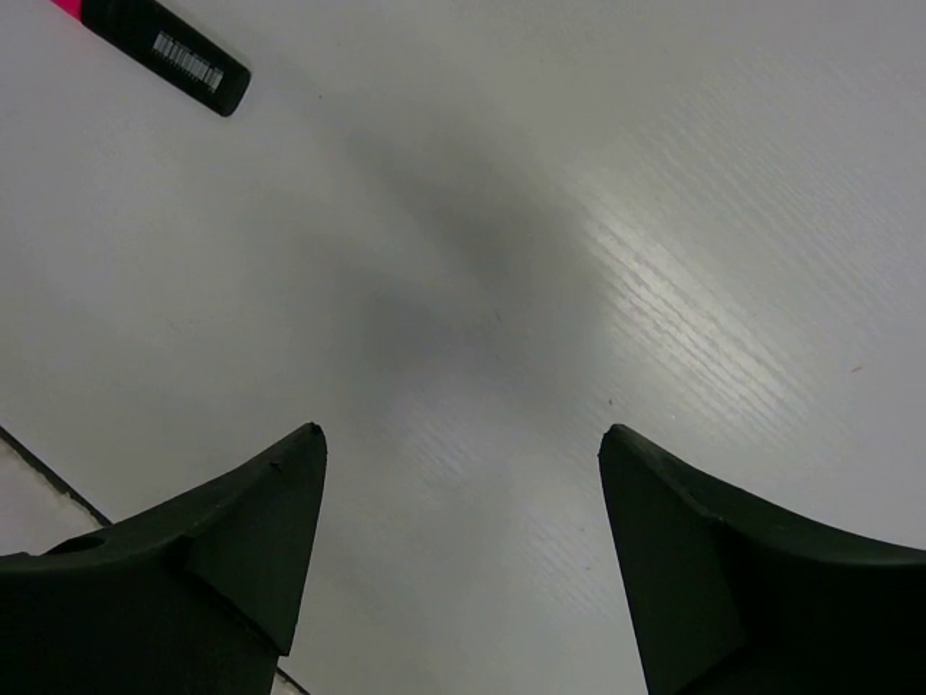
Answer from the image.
What's the approach-axis offset to the pink highlighter from the fingertips? approximately 18.6 cm
Which direction and how far sideways to align the fingertips with the pink highlighter? 14.0 cm to the left
